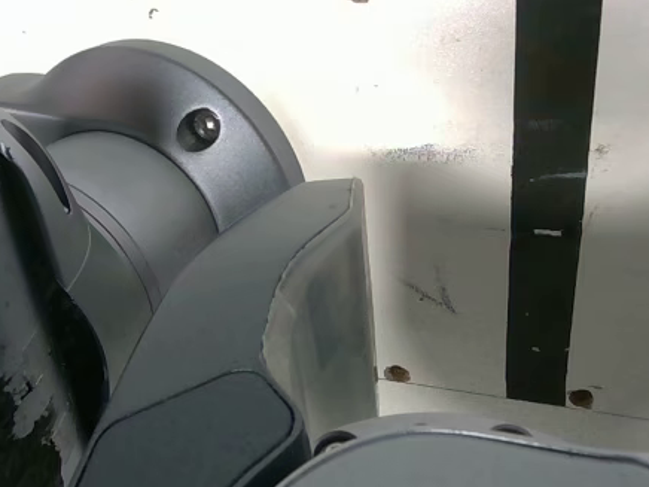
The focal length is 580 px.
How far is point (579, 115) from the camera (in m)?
0.152
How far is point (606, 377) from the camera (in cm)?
19.0
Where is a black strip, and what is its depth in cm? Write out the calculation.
Pixel: (552, 166)
Edges: (513, 156), (587, 162)
Size in pixels = sqrt((587 - 513)**2 + (162 - 156)**2) = 74 px
Actual size ~ 2.0 cm
Depth = focal length * actual size / size in pixels = 580 * 2.0 / 74 = 15.7 cm
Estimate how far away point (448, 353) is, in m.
0.205
